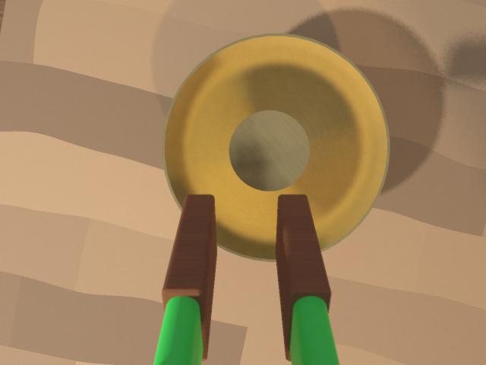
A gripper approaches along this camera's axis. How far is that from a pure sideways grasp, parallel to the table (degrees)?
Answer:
86 degrees
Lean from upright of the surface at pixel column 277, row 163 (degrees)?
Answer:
90 degrees
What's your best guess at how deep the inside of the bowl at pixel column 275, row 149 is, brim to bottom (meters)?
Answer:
0.07 m
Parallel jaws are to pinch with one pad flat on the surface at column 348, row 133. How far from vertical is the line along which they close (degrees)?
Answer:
56 degrees
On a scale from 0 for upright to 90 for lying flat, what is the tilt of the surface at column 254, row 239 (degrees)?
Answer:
20 degrees
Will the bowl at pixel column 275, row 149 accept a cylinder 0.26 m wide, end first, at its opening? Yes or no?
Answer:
no
